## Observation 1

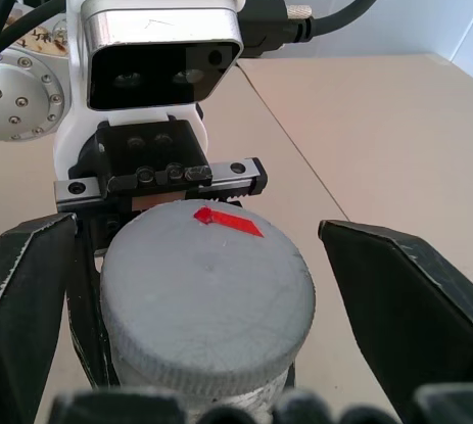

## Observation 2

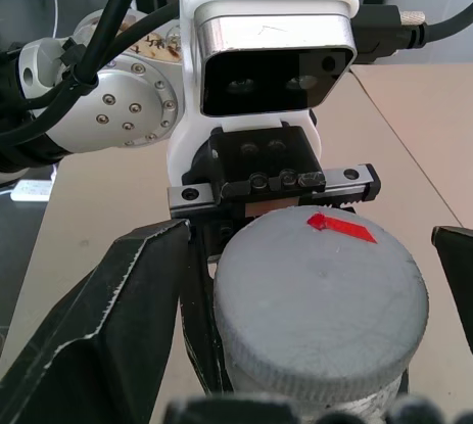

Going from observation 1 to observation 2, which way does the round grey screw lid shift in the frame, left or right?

right

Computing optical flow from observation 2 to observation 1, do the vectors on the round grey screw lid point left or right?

left

